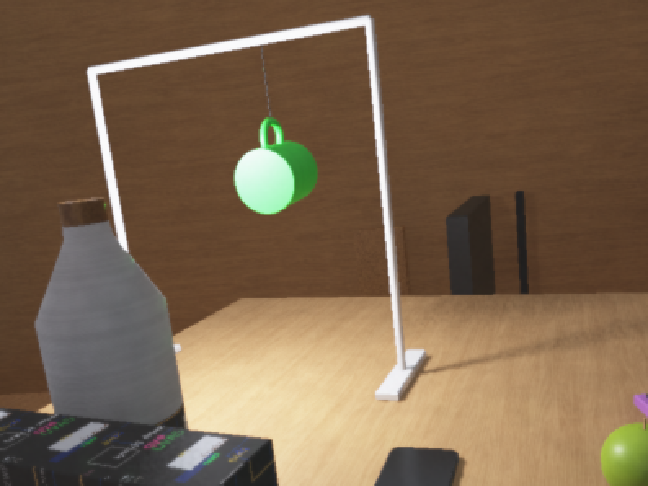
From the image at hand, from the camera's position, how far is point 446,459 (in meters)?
0.608

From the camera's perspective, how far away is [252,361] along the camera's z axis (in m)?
0.997

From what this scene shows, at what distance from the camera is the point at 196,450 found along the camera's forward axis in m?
0.294

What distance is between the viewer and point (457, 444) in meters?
0.651

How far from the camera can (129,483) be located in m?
0.271

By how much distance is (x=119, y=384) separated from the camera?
40.9 centimetres

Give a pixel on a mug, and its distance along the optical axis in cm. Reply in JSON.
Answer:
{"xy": [275, 173], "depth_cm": 82.2}

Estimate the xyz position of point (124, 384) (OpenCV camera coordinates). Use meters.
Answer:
(-0.132, 0.095, 0.410)

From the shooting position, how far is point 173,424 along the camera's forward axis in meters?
0.438

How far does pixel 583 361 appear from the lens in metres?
0.834

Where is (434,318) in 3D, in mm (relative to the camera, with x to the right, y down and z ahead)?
(202, 141, 1109)
